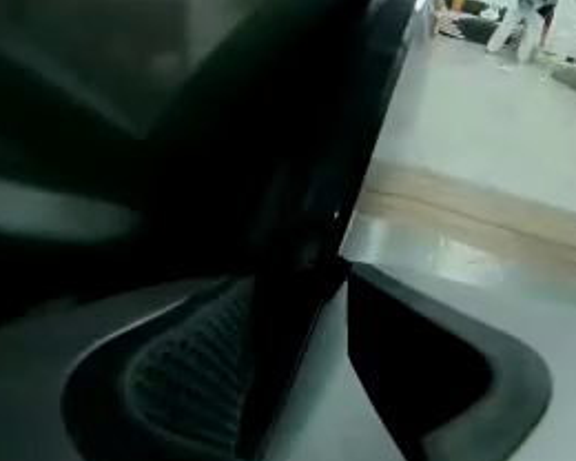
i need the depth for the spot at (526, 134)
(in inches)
73.9in
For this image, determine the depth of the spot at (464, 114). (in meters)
2.047m
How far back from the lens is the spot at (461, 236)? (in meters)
1.139m
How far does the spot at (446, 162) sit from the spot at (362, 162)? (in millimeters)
1698mm
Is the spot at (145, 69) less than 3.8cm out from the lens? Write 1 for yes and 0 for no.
0
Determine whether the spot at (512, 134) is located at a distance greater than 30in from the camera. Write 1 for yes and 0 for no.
1
